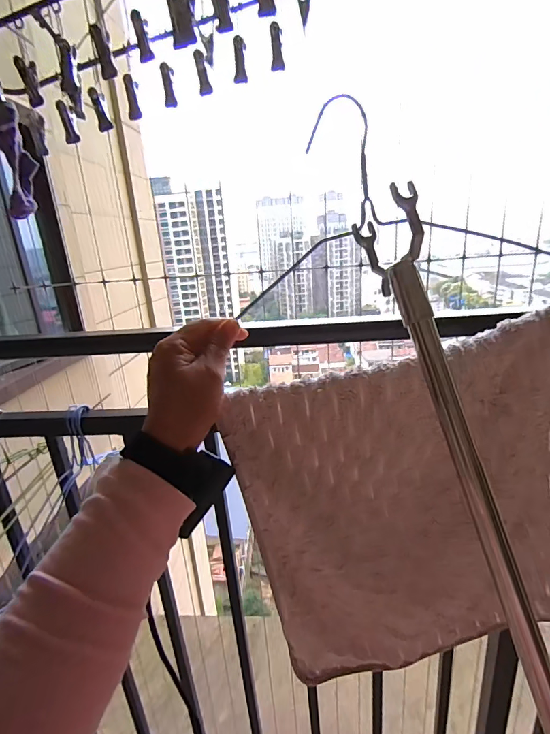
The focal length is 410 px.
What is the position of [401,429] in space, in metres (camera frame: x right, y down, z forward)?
(0.118, 0.060, 0.376)

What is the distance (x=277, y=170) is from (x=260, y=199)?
0.152 ft

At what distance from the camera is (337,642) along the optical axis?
42.0 centimetres

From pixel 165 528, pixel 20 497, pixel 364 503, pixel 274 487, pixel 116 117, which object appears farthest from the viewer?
pixel 20 497

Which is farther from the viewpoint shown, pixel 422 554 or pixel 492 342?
pixel 422 554

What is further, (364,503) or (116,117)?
(116,117)

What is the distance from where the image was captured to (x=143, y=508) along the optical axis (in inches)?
10.80

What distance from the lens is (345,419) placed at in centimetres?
36.3

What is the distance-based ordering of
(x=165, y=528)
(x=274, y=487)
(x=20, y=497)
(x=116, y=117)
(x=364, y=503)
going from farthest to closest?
1. (x=20, y=497)
2. (x=116, y=117)
3. (x=364, y=503)
4. (x=274, y=487)
5. (x=165, y=528)

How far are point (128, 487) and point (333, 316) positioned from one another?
389 millimetres

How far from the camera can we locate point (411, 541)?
0.418m

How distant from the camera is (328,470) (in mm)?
387

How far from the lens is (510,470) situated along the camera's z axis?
0.393 metres

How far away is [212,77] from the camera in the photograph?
0.557m

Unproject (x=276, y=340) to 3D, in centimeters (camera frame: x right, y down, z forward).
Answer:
(0.2, -3.6, 57.4)

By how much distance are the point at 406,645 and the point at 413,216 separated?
44.4 centimetres

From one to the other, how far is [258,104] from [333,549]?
57.6 cm

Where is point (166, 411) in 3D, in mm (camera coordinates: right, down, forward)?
(-81, 34, 301)

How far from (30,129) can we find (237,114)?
0.953 ft

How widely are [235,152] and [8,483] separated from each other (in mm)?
653

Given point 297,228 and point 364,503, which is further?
point 297,228

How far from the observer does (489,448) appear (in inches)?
15.39

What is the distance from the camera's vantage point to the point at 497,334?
366mm
